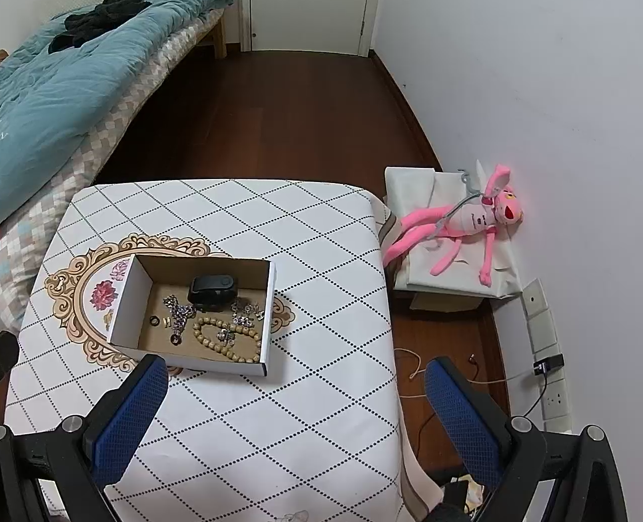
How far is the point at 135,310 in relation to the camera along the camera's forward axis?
0.34 m

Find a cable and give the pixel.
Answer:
(544,387)

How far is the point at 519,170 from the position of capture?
0.69 m

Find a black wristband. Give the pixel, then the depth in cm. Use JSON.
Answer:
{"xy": [213, 288], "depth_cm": 33.9}

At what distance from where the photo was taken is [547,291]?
1.987ft

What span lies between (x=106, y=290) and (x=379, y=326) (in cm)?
39.2

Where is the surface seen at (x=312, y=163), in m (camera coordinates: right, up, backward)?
(-0.033, 0.392, -1.208)

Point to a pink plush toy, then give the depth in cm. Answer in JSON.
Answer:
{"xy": [462, 224], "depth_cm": 78.5}

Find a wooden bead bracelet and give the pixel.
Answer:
(222, 340)

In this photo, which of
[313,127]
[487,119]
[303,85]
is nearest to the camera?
[487,119]

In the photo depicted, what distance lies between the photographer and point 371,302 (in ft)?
1.36

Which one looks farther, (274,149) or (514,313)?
(274,149)

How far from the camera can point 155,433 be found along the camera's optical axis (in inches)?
11.24

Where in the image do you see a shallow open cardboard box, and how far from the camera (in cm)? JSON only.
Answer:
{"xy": [267, 314], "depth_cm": 31.3}

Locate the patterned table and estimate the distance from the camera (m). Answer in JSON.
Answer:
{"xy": [298, 405], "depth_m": 0.332}

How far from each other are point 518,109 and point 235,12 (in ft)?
6.28

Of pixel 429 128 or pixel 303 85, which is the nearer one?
pixel 429 128

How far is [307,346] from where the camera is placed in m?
0.37

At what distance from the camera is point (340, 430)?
321 millimetres

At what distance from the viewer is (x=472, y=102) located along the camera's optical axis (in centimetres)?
87.1

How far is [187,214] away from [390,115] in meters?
1.39

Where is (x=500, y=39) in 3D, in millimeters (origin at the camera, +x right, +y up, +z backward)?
(560, 668, -641)

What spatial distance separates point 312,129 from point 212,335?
3.950 feet
